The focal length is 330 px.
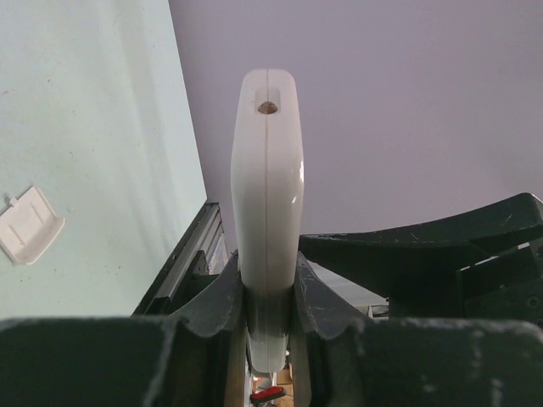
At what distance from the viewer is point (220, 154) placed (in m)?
0.759

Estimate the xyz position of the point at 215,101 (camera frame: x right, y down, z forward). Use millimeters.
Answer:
(-129, -227, 716)

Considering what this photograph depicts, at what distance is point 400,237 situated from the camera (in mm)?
175

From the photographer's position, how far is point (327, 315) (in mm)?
79

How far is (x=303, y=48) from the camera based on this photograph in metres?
0.674

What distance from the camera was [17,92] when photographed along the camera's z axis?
0.758ft

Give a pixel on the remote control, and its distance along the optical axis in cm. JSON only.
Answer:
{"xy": [267, 187], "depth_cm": 7.7}

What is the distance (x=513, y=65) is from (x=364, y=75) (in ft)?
0.983

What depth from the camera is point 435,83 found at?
0.683 metres

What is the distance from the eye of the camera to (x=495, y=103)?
693 mm

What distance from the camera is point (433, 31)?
65.1 centimetres

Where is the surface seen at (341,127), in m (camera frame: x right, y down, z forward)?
(0.146, -0.172, 0.723)

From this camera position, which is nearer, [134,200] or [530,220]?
[530,220]

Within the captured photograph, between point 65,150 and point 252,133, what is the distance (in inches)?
10.19

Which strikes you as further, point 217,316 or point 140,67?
point 140,67

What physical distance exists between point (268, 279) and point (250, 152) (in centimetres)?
3.9

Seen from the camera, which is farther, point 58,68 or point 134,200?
point 134,200

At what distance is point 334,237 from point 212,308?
0.111 metres
